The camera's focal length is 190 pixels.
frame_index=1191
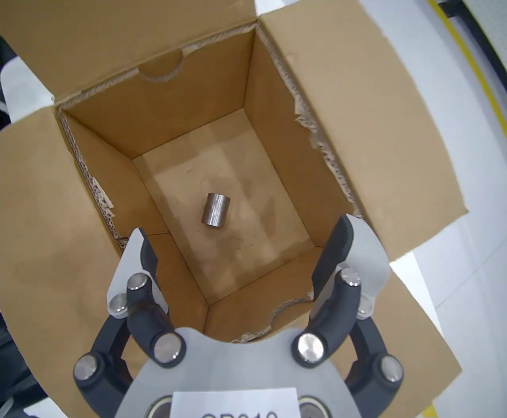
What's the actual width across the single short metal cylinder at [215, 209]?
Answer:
About 3.7 cm across.
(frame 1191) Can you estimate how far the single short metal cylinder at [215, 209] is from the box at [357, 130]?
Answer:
~21.0 cm
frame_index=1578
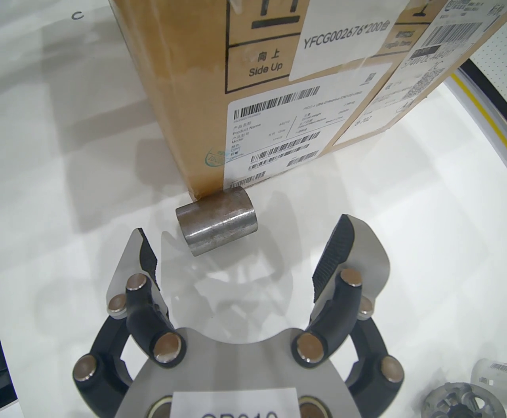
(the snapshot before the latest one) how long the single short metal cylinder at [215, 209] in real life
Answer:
About 5.3 cm, I think.
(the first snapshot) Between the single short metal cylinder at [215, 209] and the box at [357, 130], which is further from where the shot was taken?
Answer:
The single short metal cylinder, it's more distant.
